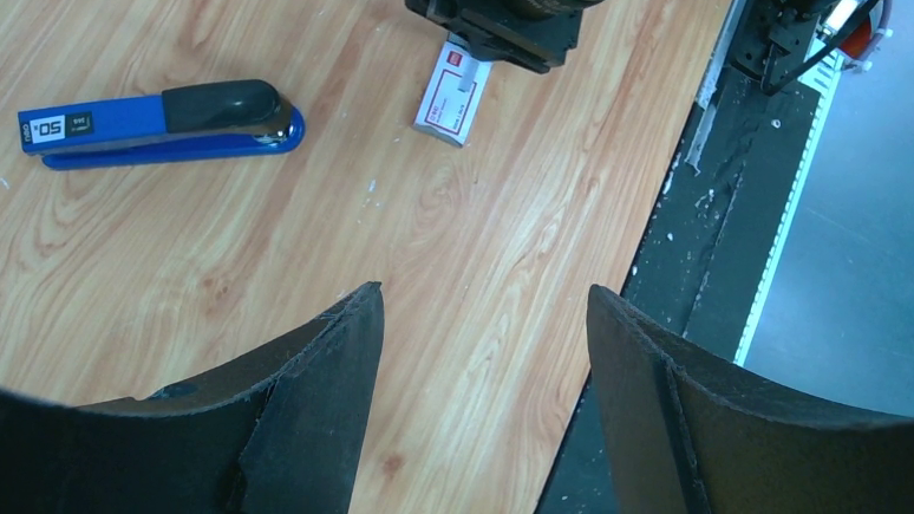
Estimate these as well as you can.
> In this wrist-cam shot, is the blue stapler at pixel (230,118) on the left or the right side of the fingers?
I'd say left.
> How much does the wrist need to advance for the fingertips to be even with the blue stapler?
15.2 centimeters in the pointing direction.
